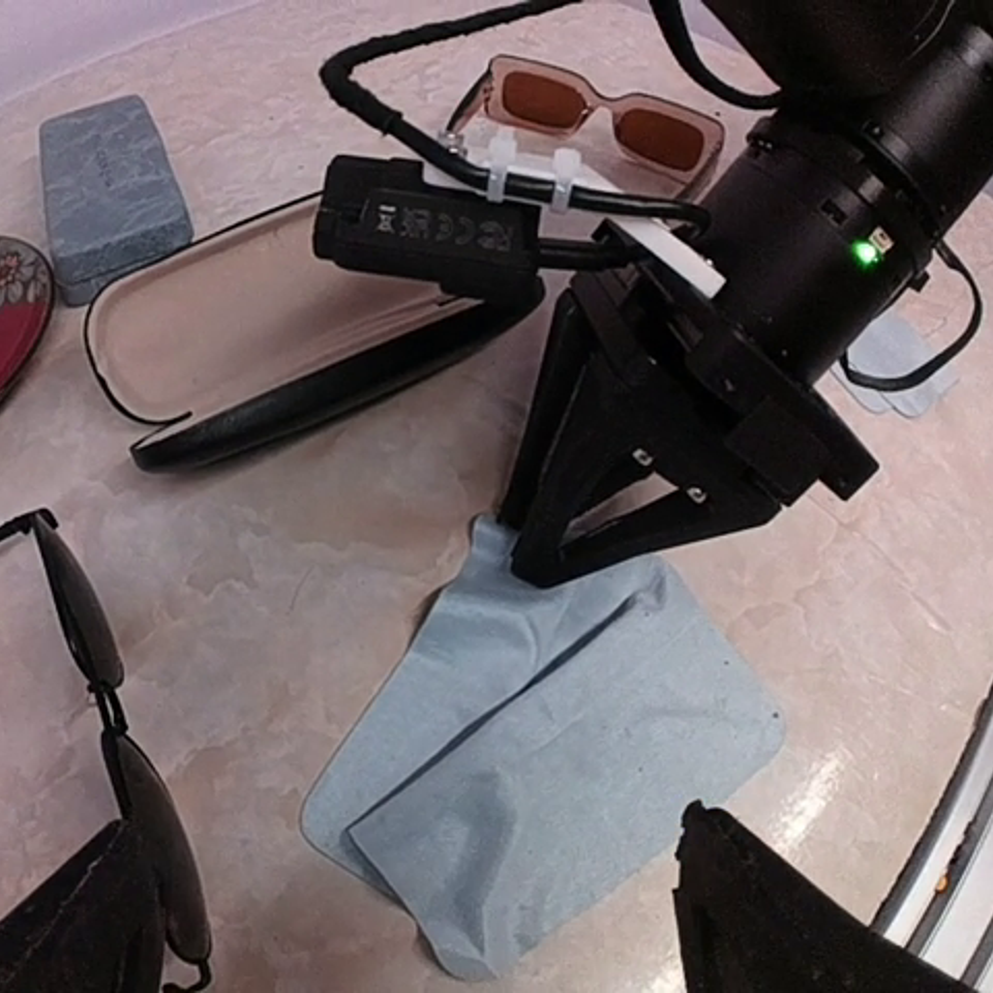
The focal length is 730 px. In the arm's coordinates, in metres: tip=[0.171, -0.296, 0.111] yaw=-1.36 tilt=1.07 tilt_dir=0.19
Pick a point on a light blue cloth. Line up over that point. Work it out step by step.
Light blue cloth: pixel (532, 754)
Where the gripper would land: (403, 902)
Error right in the image ≈ 0.039 m
Error up in the image ≈ 0.043 m
Image right, in the arm's axes = (cos(yaw), sin(yaw)) = (cos(-1.36), sin(-1.36)) = (0.209, -0.978)
Image up, in the arm's axes = (-sin(yaw), cos(yaw)) = (0.978, 0.209)
Move = error right × image right + error up × image up = 0.039 × (0.209, -0.978) + 0.043 × (0.978, 0.209) = (0.050, -0.029) m
New position = tip + move = (0.171, -0.296) + (0.050, -0.029) = (0.221, -0.325) m
Length of the move = √(0.050² + (-0.029)²) = 0.058 m
Lined up to begin with (within 0.02 m)? 0.058 ≥ 0.02, so no
